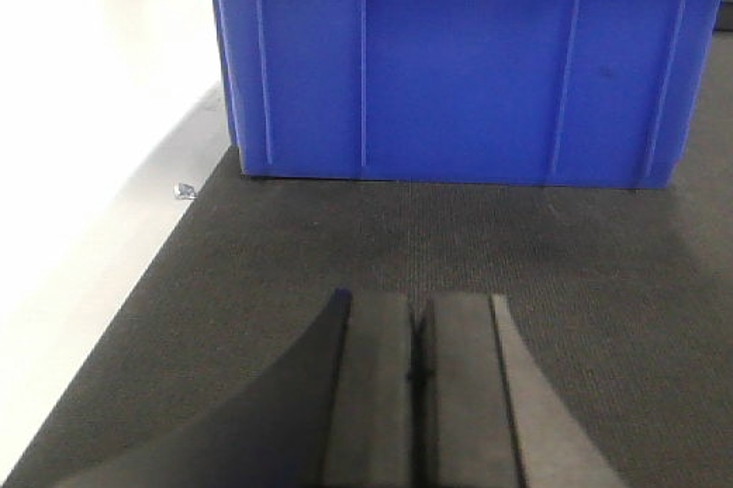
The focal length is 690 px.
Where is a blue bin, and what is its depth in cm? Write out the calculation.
Pixel: (469, 41)
Opposite edges: (216, 32), (709, 47)
Apparent size = √((709 - 216)² + (47 - 32)²) = 493 px
True size ≈ 32.4 cm
Distance from the camera = focal length · true size / apparent size = 690 · 32.4 / 493 = 45.3 cm
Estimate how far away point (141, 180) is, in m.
0.53
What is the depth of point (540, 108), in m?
0.48
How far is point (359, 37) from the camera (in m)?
0.45
